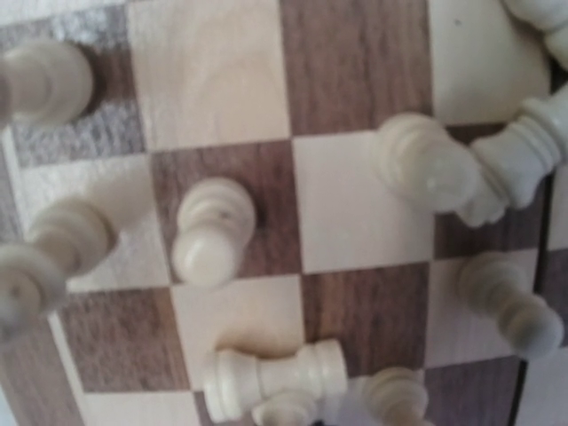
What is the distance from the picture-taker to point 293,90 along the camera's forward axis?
88mm

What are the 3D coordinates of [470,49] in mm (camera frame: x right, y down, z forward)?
(39, -34, 86)

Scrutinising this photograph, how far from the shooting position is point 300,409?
0.10 metres

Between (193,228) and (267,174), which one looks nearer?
(193,228)

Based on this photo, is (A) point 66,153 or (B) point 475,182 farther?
(A) point 66,153

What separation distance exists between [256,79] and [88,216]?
0.04 m

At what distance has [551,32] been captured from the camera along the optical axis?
7.6 cm

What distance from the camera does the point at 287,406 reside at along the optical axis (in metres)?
0.10

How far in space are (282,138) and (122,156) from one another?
0.03 meters

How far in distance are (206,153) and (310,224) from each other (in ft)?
0.09

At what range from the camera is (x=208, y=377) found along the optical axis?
0.10 m

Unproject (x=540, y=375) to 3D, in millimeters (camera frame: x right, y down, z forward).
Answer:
(74, 46, 113)

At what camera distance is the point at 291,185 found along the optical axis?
94mm

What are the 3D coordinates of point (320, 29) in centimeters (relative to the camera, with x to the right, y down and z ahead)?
(0.8, -3.6, 8.4)

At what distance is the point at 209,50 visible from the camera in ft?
0.28

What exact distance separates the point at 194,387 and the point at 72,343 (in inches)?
1.30

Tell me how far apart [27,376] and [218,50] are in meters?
0.10

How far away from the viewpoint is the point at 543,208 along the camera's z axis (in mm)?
97

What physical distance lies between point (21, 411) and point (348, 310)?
0.10 m

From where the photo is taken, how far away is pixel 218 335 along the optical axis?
105 mm

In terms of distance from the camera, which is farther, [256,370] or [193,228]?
[256,370]
